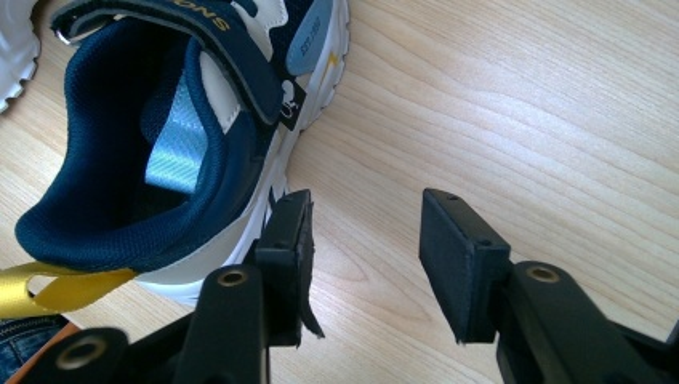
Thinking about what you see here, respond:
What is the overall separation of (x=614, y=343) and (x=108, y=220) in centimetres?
15.0

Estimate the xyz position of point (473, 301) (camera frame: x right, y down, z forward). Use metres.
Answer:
(0.029, 0.024, 0.075)

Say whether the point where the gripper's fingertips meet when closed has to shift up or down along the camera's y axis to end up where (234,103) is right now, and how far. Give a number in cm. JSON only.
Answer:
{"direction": "up", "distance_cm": 3.9}

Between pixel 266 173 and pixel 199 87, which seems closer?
pixel 199 87

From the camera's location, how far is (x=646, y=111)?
18.1 cm

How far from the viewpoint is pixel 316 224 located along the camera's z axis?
0.199 metres

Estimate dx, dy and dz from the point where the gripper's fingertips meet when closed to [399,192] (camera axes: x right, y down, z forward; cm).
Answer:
(2.5, -0.6, 8.2)

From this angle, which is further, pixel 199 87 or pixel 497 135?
pixel 497 135

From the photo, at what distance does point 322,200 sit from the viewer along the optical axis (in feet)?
0.655

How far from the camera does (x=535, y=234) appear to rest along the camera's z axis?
18.3 cm

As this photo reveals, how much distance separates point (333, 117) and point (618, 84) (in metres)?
0.154

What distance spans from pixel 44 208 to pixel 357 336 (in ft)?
0.498

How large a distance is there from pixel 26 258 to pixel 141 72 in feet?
0.540

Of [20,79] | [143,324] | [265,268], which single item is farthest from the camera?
[20,79]

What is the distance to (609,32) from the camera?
18.7 centimetres

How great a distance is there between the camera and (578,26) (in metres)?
0.189

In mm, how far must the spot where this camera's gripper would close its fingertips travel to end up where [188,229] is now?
63

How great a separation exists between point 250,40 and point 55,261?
0.100m

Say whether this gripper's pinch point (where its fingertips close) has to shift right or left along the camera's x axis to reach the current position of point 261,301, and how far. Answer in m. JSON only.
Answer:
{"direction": "left", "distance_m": 0.023}

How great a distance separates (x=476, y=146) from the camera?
0.191m

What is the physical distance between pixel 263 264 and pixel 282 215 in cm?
1.8

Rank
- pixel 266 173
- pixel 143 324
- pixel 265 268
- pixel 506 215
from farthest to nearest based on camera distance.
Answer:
1. pixel 143 324
2. pixel 506 215
3. pixel 266 173
4. pixel 265 268

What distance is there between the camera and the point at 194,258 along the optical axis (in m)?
0.141

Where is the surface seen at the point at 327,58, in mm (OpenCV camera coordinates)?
(-6, -71, 184)

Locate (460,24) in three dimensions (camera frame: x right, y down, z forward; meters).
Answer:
(0.069, -0.095, 0.197)

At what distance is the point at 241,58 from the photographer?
0.126 m

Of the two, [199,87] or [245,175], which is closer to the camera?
[199,87]
